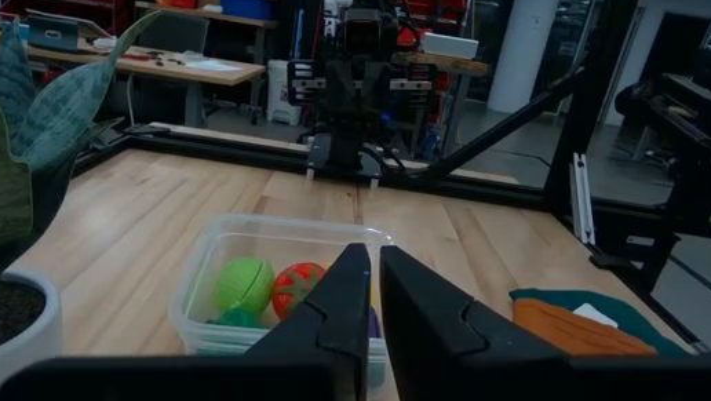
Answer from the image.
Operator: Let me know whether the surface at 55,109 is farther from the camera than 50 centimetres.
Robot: No.
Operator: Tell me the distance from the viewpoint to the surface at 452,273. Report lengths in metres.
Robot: Depth: 0.532 metres.
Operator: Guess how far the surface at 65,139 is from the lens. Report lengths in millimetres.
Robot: Roughly 216 millimetres.
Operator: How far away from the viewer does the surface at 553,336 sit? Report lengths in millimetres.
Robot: The surface at 553,336 sits about 403 millimetres away.
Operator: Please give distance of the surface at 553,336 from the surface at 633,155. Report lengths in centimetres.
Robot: My estimate is 519.1 centimetres.
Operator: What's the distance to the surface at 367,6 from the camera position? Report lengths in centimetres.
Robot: The depth is 58.4 centimetres.
